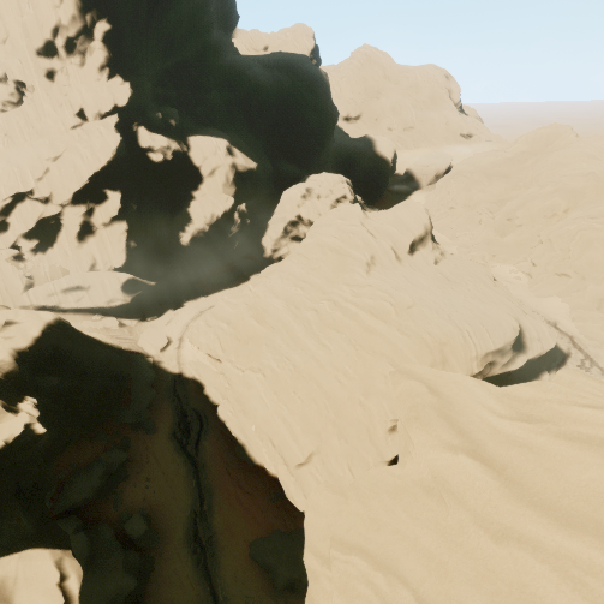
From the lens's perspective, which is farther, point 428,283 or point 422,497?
point 428,283

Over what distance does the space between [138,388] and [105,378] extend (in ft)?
19.0

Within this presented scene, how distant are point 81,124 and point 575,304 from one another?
197 feet

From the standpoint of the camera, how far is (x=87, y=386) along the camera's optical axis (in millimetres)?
27627

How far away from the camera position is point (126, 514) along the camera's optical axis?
26.5m

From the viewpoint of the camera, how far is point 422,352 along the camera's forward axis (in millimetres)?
28036

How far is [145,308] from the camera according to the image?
4838 cm

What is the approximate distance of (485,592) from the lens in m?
6.15

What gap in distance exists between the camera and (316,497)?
37.0ft

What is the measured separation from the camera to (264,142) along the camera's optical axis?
65.4 m

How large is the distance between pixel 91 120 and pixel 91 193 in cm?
1017

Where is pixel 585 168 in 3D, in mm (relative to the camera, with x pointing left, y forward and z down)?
(-35396, 51311, -16453)

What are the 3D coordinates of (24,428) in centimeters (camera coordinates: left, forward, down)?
(1186, 1553, 539)

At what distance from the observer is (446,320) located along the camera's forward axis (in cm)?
3012

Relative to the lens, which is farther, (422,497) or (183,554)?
(183,554)

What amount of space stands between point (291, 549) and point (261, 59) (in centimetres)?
7634

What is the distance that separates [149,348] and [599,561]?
42005 mm

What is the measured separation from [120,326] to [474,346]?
38.2 metres

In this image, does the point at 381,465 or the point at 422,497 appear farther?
the point at 381,465

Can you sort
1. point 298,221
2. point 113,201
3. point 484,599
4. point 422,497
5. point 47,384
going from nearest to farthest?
1. point 484,599
2. point 422,497
3. point 47,384
4. point 113,201
5. point 298,221

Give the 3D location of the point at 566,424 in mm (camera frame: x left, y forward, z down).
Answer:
(-4851, 7115, 2278)

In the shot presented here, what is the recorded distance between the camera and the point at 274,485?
29.2 metres

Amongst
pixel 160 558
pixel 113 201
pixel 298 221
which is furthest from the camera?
pixel 298 221
